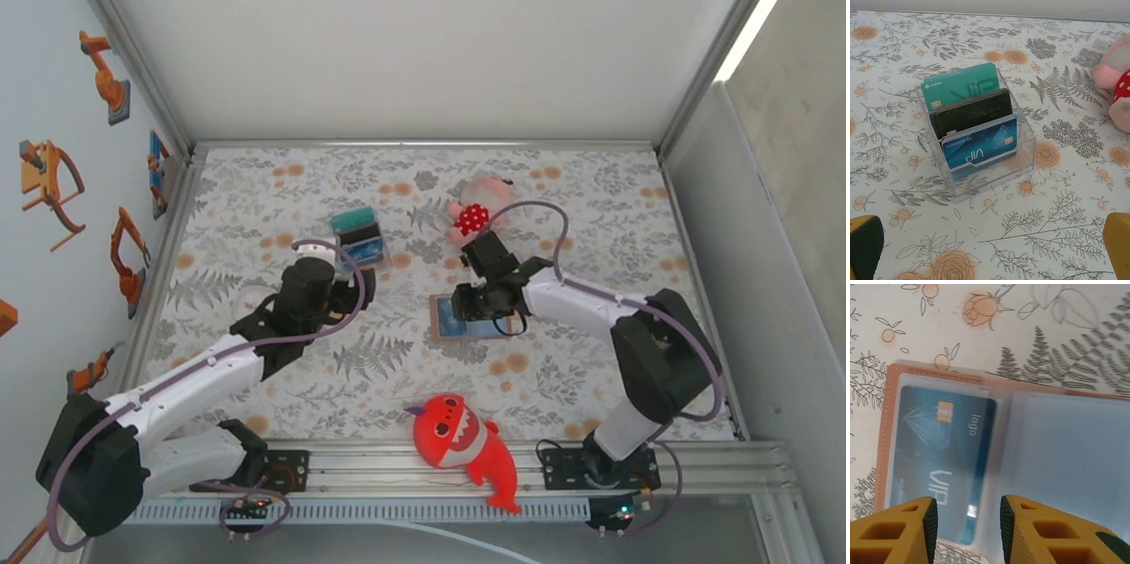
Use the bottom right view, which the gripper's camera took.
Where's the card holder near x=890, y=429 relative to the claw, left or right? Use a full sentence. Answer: To bring the tool in line with the card holder near x=890, y=429, nudge it left.
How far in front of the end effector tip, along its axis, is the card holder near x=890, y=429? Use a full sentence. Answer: For the fingertips to be even with the card holder near x=890, y=429, the arm must advance 57mm.
